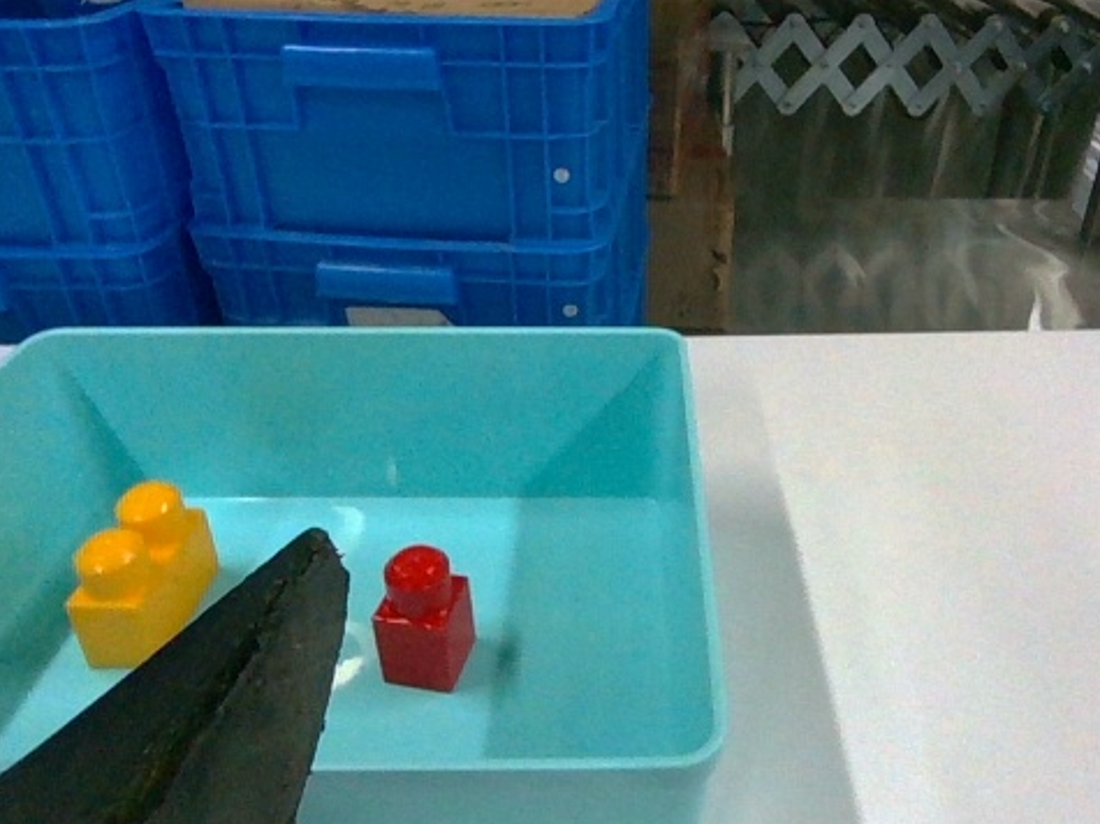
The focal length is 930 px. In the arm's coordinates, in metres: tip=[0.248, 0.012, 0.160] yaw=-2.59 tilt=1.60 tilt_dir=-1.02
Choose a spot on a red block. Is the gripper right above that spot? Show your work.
Red block: at (422, 621)
Where the gripper would land: below the image
Error right in the image ≈ -0.093 m
Error up in the image ≈ 0.187 m
Image right, in the arm's axes = (cos(yaw), sin(yaw)) = (cos(-2.59), sin(-2.59)) = (-0.852, -0.524)
Image up, in the arm's axes = (-sin(yaw), cos(yaw)) = (0.524, -0.852)
Move = error right × image right + error up × image up = -0.093 × (-0.852, -0.524) + 0.187 × (0.524, -0.852) = (0.177, -0.111) m
New position = tip + move = (0.248, 0.012) + (0.177, -0.111) = (0.425, -0.099) m
Distance to move = √(0.177² + (-0.111)²) = 0.209 m
Lined up (within 0.02 m)? 0.209 ≥ 0.02, so no
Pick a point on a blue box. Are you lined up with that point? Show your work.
Blue box: at (529, 452)
Where the gripper would land: below the image
Error right in the image ≈ -0.066 m
Error up in the image ≈ 0.311 m
Image right, in the arm's axes = (cos(yaw), sin(yaw)) = (cos(-2.59), sin(-2.59)) = (-0.852, -0.524)
Image up, in the arm's axes = (-sin(yaw), cos(yaw)) = (0.524, -0.852)
Move = error right × image right + error up × image up = -0.066 × (-0.852, -0.524) + 0.311 × (0.524, -0.852) = (0.219, -0.230) m
New position = tip + move = (0.248, 0.012) + (0.219, -0.230) = (0.467, -0.218) m
Distance to move = √(0.219² + (-0.230)²) = 0.318 m
Lined up (within 0.02 m)? 0.318 ≥ 0.02, so no
